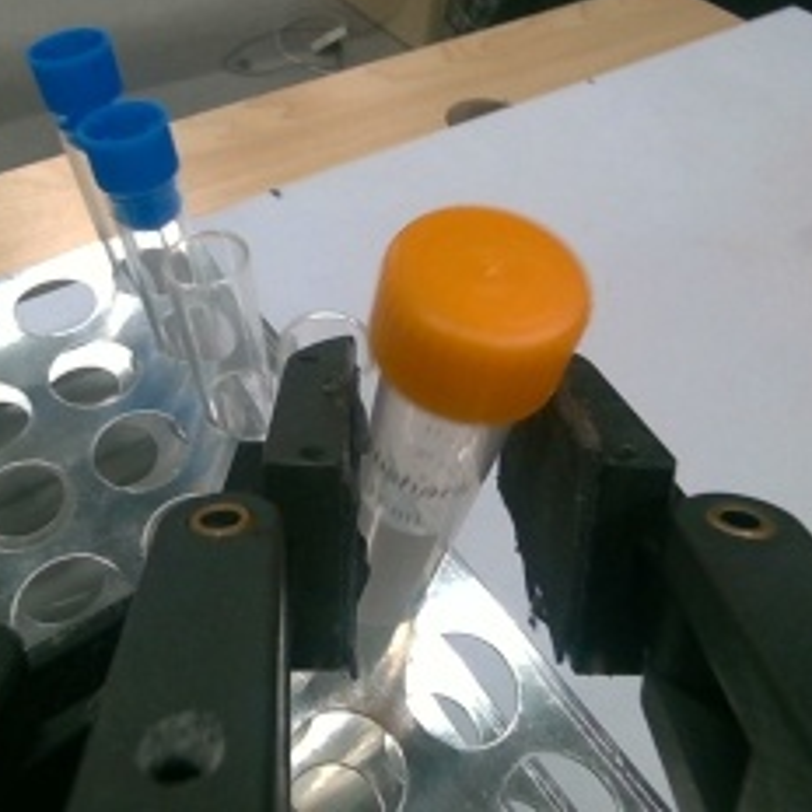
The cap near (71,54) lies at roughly 14 cm from the camera.
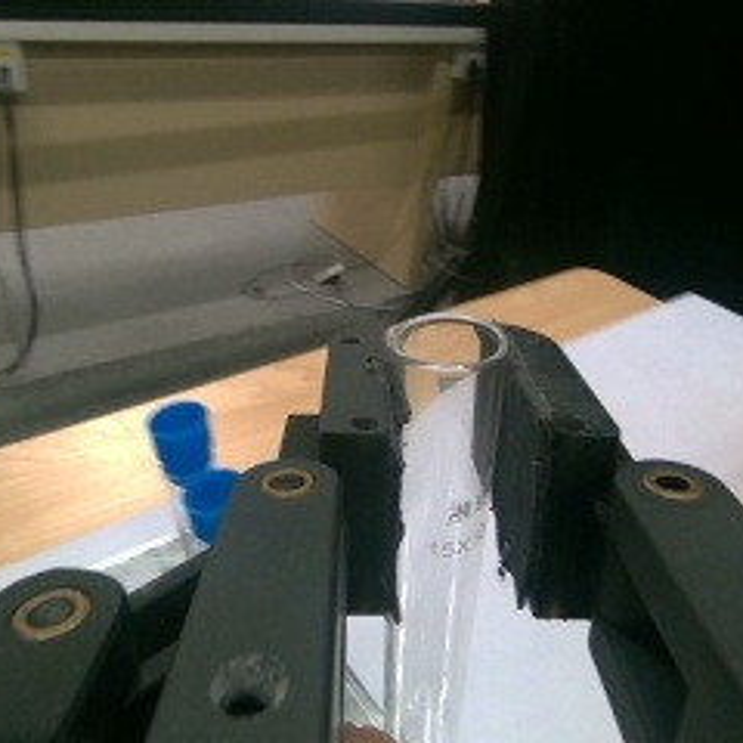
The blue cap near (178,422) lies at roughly 18 cm from the camera.
